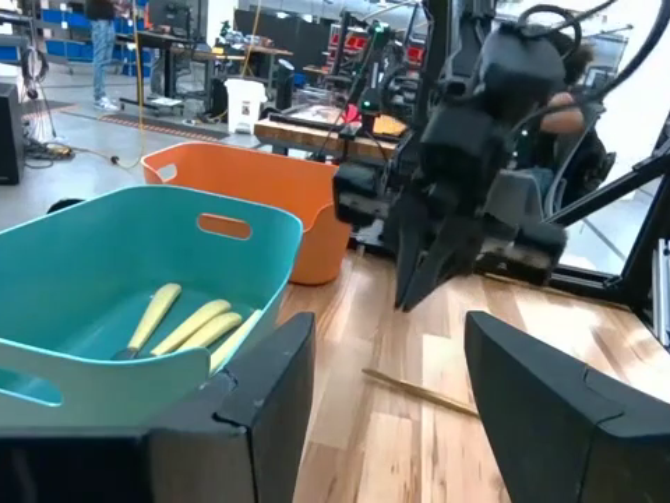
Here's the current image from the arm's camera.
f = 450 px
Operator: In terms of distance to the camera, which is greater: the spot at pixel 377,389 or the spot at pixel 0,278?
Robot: the spot at pixel 377,389
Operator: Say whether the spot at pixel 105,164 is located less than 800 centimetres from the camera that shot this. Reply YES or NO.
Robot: YES.
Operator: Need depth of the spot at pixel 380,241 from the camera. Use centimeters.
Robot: It's about 71.0 centimetres away.
